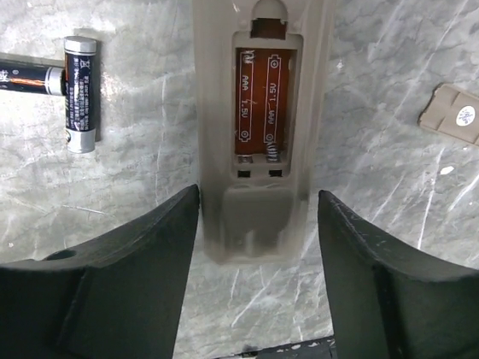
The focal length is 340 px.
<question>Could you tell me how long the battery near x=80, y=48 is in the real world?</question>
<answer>0.04 metres</answer>
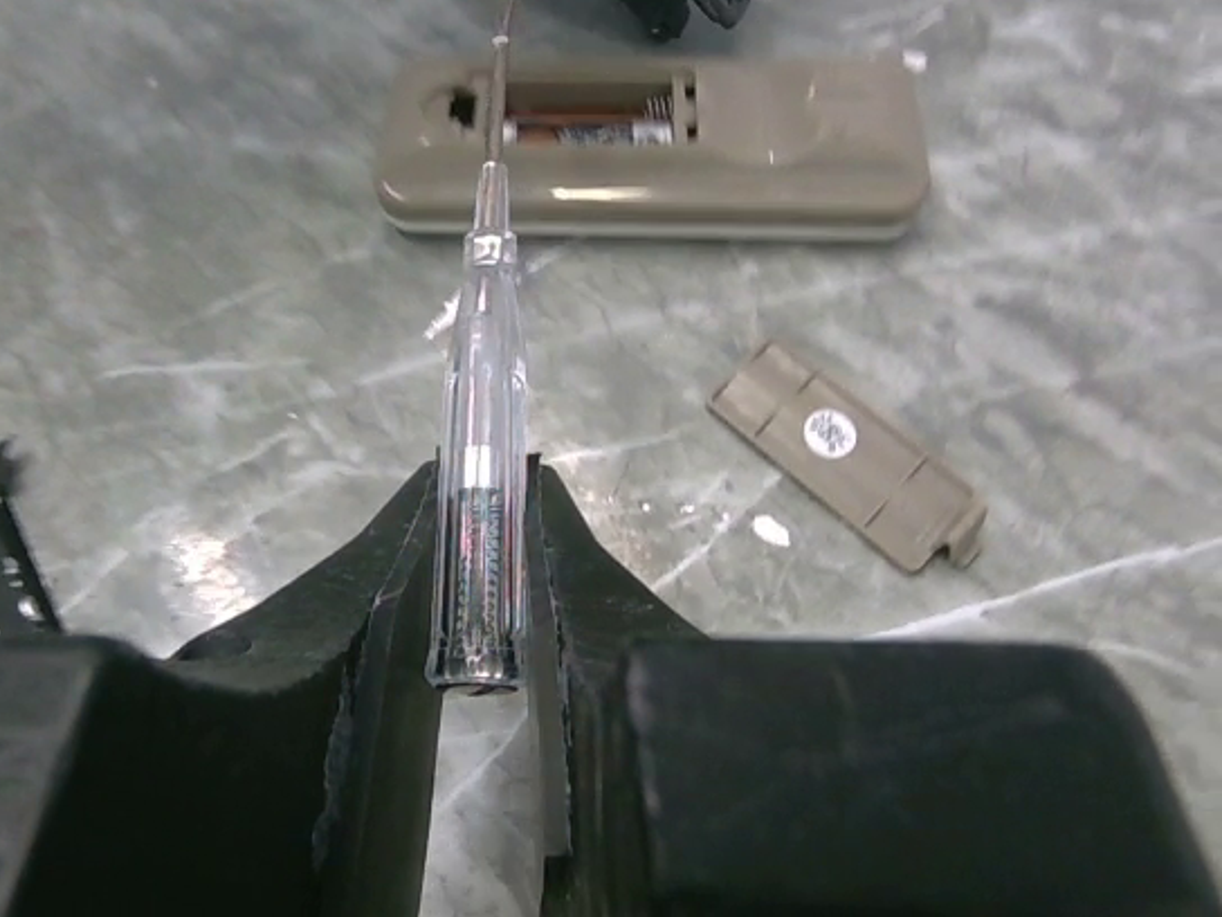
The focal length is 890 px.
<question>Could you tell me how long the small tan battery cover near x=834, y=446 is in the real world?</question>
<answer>0.06 metres</answer>
